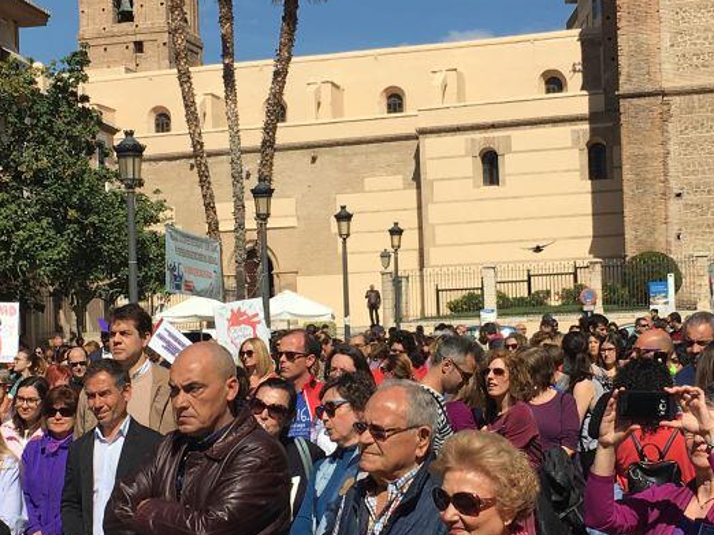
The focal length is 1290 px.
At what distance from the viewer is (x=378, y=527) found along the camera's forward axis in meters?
3.88

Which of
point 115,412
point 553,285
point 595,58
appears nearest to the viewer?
point 115,412

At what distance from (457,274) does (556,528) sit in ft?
137

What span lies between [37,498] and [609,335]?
7.21m

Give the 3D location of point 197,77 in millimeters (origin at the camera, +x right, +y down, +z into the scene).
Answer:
(-7379, -8762, 60118)

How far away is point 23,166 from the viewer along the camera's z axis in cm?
2953

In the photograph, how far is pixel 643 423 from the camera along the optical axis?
4.28m

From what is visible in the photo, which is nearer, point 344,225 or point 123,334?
point 123,334

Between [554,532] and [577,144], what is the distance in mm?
45315

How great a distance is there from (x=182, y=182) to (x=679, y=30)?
21.6 metres

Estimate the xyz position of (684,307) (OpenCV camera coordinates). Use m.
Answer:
(9.97, 1.23, 39.95)

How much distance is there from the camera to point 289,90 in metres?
59.5

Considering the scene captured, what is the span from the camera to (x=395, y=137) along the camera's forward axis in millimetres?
53928

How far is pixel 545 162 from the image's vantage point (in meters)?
50.8

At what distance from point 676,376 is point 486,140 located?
44327 millimetres

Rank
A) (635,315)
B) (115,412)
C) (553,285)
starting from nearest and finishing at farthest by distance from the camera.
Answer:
(115,412), (635,315), (553,285)

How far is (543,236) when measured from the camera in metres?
51.2

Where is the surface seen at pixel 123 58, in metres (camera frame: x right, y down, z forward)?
(-12.45, -11.14, 69.27)

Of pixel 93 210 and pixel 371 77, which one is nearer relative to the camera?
pixel 93 210

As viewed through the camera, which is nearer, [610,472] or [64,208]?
[610,472]

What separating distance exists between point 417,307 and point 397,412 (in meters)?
44.4

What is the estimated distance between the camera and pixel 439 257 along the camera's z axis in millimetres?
52119

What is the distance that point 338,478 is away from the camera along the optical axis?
6049 mm
